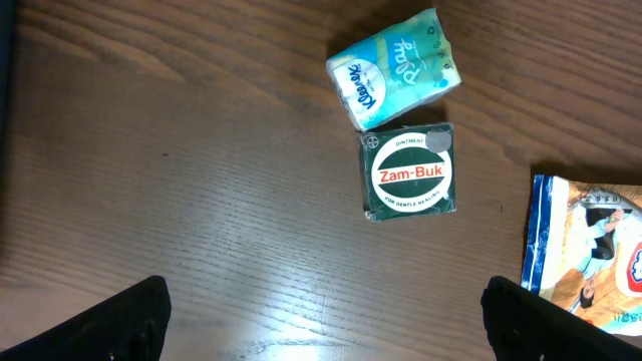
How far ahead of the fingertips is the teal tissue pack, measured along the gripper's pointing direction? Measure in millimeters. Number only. 141
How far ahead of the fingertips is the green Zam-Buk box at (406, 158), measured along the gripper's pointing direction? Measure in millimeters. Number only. 136
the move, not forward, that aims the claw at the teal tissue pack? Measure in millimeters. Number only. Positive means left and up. (-44, 44)
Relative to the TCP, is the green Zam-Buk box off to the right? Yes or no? yes
